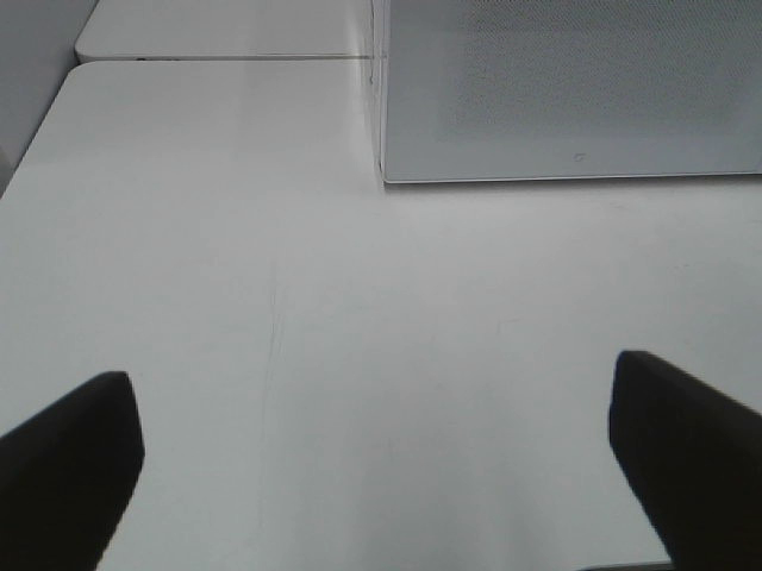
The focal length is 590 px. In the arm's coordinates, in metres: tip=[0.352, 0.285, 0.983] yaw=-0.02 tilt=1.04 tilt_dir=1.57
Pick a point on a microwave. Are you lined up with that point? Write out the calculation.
Microwave: at (495, 89)
Spot straight below the gripper: below the image
Error right in the image: about 0.099 m
Error up in the image: about 0.373 m
Image right, in the arm's axes = (cos(yaw), sin(yaw)) = (cos(-0.02), sin(-0.02)) = (1.000, -0.020)
Image up, in the arm's axes = (-sin(yaw), cos(yaw)) = (0.020, 1.000)
Move = error right * image right + error up * image up = 0.099 * (1.000, -0.020) + 0.373 * (0.020, 1.000) = (0.106, 0.371) m
Target = tip + move = (0.352, 0.285) + (0.106, 0.371) = (0.458, 0.656) m
Distance to move = sqrt(0.106^2 + 0.371^2) = 0.386 m
Lined up (within 0.02 m)? 0.386 >= 0.02, so no
